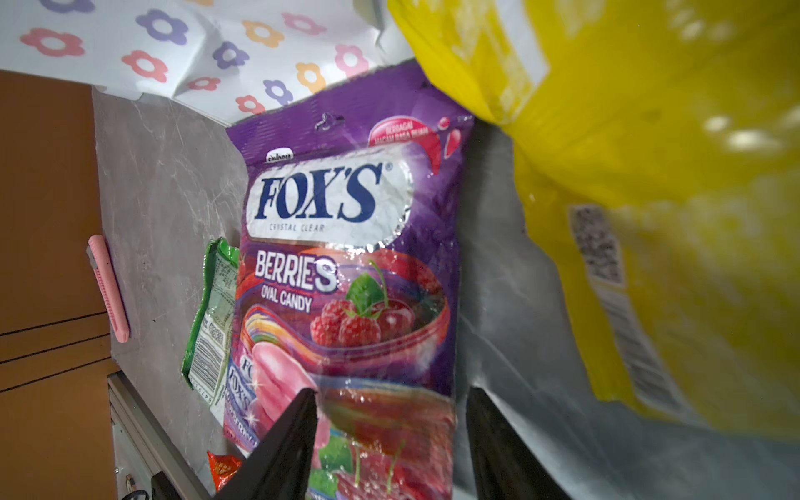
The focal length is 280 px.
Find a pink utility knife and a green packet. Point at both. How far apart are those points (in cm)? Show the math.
Pink utility knife: pixel (96, 251), depth ≈ 37.4 cm
Green packet: pixel (206, 355), depth ≈ 19.9 cm
Difference across the image ≈ 27.1 cm
Depth difference = 37.4 − 19.9 = 17.5 cm
Total distance = √(difference across the image² + depth difference²) = √(27.1² + 17.5²) = 32.3 cm
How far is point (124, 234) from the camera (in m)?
0.336
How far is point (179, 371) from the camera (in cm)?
27.7
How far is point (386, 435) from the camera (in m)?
0.092
